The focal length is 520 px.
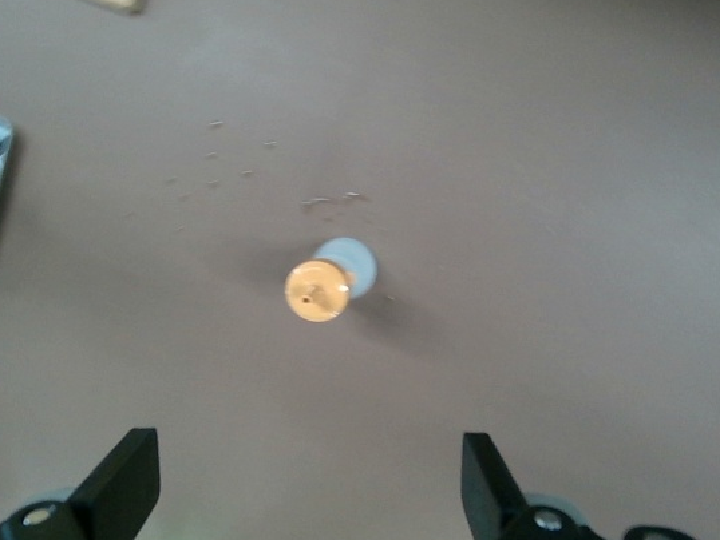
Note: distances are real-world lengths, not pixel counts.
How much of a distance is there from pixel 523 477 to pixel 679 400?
189 mm

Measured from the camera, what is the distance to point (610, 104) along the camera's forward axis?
538 millimetres

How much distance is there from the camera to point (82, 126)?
613mm

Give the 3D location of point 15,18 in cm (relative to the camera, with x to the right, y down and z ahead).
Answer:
(-41.8, -30.6, 60.5)

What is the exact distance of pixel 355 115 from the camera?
57.2cm

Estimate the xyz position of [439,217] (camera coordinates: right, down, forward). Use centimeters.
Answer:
(8.8, -5.9, 57.6)

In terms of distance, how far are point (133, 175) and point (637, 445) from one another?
0.66 m

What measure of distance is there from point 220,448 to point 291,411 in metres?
0.11

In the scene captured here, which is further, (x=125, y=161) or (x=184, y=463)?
(x=184, y=463)

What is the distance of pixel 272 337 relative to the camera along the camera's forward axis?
62.0cm

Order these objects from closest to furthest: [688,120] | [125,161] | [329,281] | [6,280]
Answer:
[329,281], [688,120], [125,161], [6,280]

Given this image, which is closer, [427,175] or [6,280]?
[427,175]

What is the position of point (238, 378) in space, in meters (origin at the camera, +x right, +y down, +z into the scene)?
(-0.148, 0.133, 0.632)

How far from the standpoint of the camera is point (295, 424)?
24.84 inches

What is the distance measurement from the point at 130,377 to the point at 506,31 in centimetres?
60.1

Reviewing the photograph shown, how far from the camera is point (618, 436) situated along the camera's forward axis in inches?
23.00

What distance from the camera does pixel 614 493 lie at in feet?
1.95

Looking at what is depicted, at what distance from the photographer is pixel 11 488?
0.69 m

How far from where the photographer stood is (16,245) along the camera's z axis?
645mm

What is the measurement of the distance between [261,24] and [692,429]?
0.65 m

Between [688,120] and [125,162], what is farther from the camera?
[125,162]

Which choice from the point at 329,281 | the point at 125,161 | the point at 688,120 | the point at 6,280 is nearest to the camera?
the point at 329,281

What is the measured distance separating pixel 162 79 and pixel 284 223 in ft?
0.73
